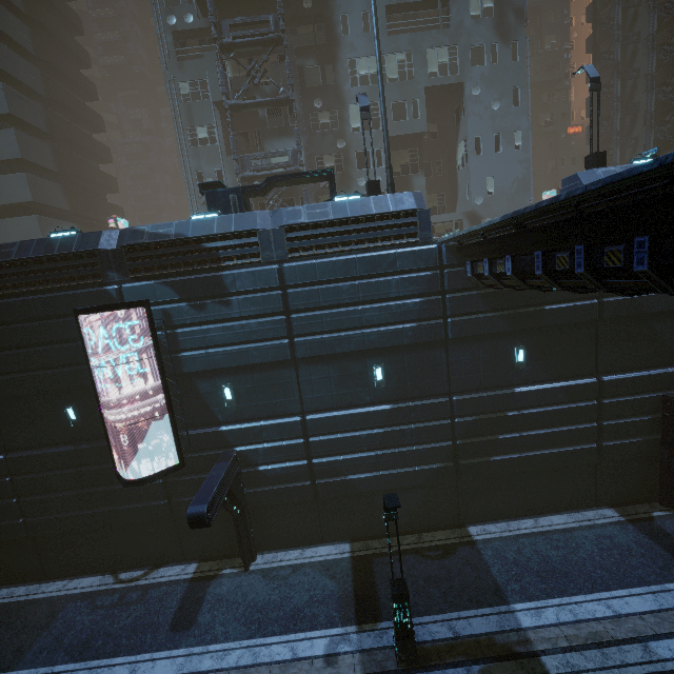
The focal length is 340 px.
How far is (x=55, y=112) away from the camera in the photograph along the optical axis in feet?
99.2

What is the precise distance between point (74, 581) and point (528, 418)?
20178 millimetres

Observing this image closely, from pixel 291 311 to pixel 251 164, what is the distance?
602 inches

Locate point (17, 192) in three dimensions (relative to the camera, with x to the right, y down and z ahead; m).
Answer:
(-23.58, -10.68, 24.86)

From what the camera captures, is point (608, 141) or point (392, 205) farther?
point (608, 141)

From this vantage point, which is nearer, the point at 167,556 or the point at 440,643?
the point at 440,643

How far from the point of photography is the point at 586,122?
48469 mm

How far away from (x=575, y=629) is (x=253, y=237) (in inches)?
644

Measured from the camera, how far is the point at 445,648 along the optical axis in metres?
10.0

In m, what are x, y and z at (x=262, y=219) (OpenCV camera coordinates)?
(-2.85, -4.50, 12.92)

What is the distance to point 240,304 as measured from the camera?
497 inches

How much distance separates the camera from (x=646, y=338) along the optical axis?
13.5 meters

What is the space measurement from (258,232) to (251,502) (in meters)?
10.9

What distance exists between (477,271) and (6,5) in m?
40.4

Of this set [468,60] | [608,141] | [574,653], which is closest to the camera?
[574,653]

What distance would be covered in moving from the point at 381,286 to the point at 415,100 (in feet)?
65.9

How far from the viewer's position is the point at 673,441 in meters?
13.4

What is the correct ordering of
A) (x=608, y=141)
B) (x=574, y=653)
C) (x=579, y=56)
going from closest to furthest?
(x=574, y=653) → (x=608, y=141) → (x=579, y=56)

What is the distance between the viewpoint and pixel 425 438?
540 inches

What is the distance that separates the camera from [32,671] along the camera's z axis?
10867 millimetres

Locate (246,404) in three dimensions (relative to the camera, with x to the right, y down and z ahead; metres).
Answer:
(-3.60, 2.72, 13.49)

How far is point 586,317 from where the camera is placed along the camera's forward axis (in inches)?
515

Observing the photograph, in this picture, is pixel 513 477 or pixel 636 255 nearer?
pixel 636 255
